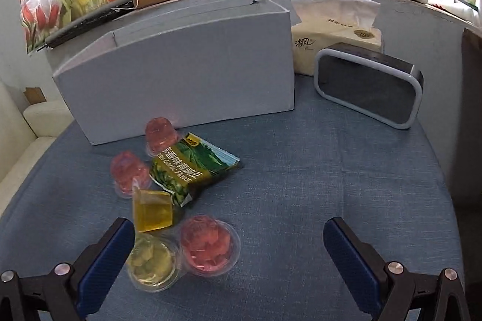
width of the bright green seaweed snack packet at pixel column 193, row 163 (centimeters)? Leave out the unit. -> 6.3
What depth does the camera see the pink jelly cup at pixel column 211, row 245 at (centimeters)? Leave out the unit. -> 15.2
Which object, the bright green seaweed snack packet at pixel column 193, row 163 or the beige tissue box at pixel column 312, row 35, has more distance to the camera? -> beige tissue box
Tell me the distance between the pink jelly cup at pixel column 211, row 245 and the bright green seaweed snack packet at pixel column 193, row 163. Use centimeters. Leave out the unit. -> 7.9
